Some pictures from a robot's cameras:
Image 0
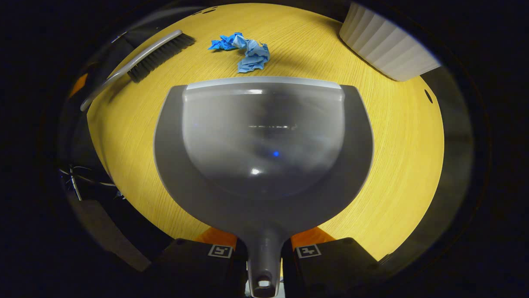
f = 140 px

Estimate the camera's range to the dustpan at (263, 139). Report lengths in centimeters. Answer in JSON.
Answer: {"estimate_cm": 15.4}
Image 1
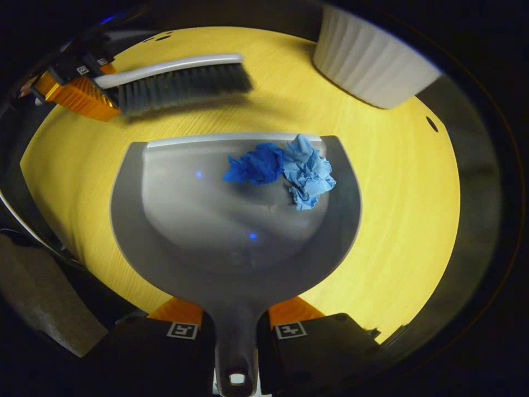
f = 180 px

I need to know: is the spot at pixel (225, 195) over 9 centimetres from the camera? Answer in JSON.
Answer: {"estimate": true}
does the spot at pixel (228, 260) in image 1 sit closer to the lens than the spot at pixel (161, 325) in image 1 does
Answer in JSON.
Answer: {"estimate": false}
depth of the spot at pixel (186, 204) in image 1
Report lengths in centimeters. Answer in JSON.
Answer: {"estimate_cm": 15.6}
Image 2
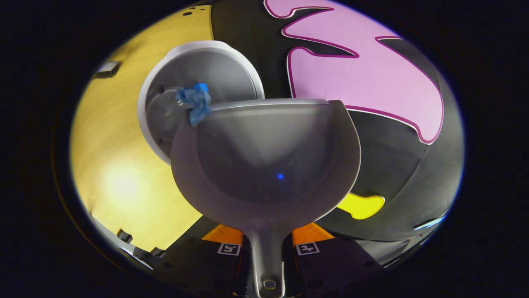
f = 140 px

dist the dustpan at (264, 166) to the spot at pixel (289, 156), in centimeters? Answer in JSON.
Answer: {"estimate_cm": 3.1}
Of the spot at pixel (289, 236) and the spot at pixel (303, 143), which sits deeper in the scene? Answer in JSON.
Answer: {"estimate": "spot at pixel (303, 143)"}
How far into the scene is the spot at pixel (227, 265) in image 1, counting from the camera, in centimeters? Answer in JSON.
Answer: {"estimate_cm": 14.7}
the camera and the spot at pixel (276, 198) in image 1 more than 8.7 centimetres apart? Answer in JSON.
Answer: {"estimate": true}
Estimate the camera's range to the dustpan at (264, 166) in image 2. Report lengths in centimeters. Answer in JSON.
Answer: {"estimate_cm": 15.7}
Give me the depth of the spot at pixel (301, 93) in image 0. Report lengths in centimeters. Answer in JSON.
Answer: {"estimate_cm": 14.9}
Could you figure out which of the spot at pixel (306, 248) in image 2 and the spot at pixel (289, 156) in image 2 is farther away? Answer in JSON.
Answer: {"estimate": "spot at pixel (289, 156) in image 2"}
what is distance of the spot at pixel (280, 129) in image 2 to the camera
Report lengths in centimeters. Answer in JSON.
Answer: {"estimate_cm": 15.0}
